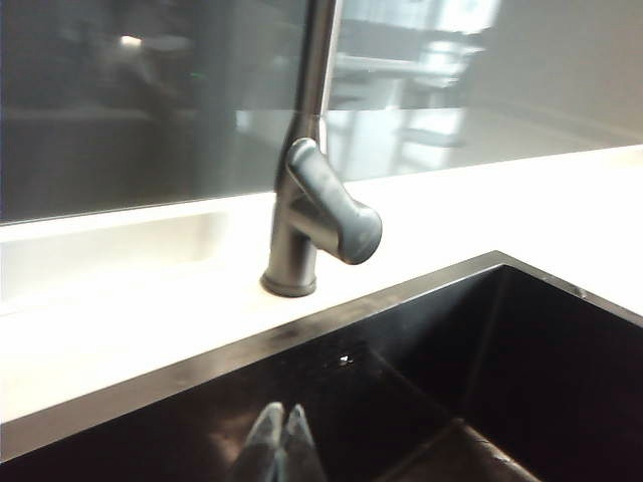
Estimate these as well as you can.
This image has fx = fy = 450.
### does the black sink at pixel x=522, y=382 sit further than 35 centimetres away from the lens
Yep

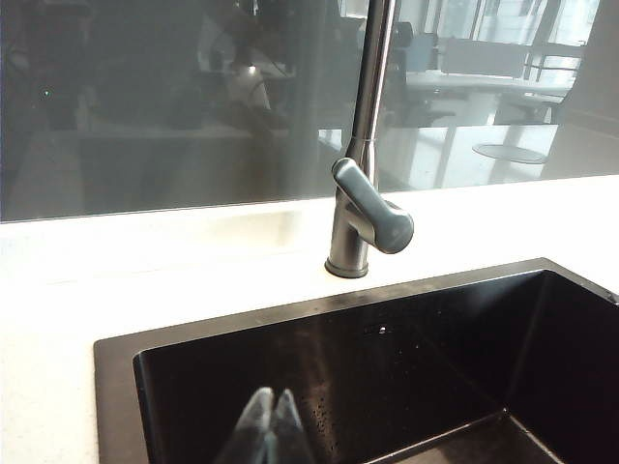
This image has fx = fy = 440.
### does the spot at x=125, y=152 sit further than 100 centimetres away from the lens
Nope

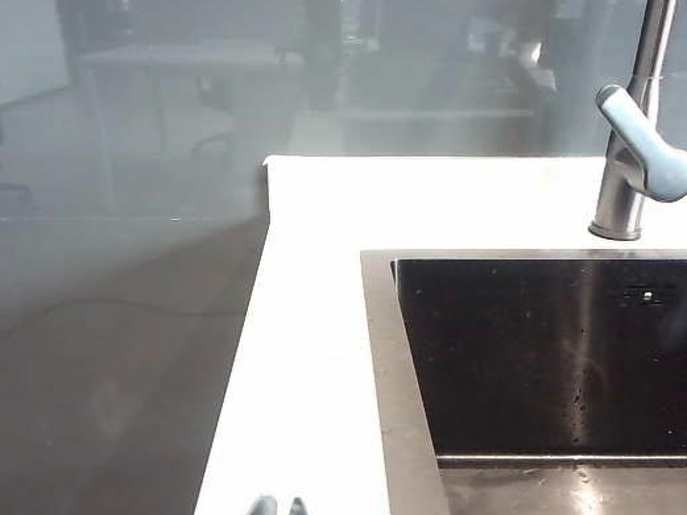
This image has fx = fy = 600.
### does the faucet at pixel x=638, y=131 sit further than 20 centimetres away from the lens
Yep

